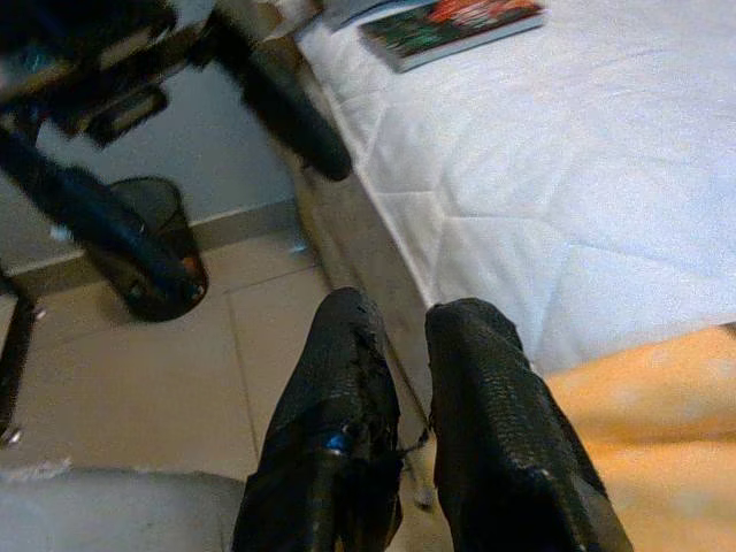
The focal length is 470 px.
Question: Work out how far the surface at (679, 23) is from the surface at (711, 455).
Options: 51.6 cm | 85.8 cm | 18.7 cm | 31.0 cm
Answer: 51.6 cm

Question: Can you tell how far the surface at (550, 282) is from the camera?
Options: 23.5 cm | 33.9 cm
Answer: 33.9 cm

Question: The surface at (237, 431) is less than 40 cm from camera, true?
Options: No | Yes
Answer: No

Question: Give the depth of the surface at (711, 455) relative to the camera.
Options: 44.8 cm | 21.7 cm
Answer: 21.7 cm

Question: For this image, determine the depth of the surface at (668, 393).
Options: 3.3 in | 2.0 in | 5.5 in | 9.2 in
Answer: 9.2 in

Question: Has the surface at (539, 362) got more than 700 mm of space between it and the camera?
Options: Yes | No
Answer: No

